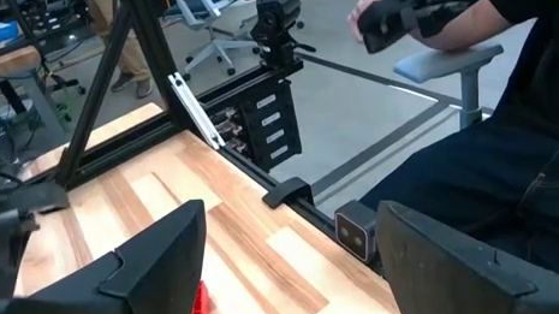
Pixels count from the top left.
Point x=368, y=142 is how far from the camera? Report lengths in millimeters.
approx. 2028 millimeters
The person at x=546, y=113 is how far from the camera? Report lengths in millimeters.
approx. 698 millimeters
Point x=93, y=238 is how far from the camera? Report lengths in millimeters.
approx. 519 millimeters
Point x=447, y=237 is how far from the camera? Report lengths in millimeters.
approx. 82 millimeters
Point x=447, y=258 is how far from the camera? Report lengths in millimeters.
approx. 75 millimeters
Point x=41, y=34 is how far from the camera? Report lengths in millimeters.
approx. 1688 millimeters
